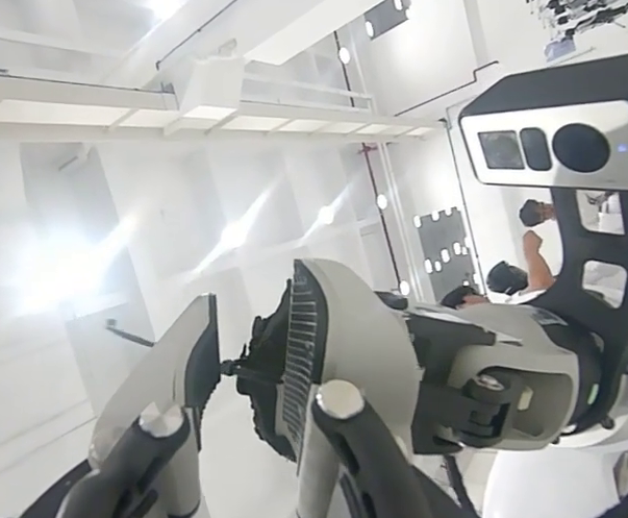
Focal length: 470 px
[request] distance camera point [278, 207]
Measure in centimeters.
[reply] 648.6
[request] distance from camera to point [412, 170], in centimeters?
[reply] 796.8
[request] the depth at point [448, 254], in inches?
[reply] 304.0
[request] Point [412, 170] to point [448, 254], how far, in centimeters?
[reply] 148.3
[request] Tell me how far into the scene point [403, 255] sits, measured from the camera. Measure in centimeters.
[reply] 789.3
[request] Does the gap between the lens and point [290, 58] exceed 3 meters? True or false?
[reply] True.
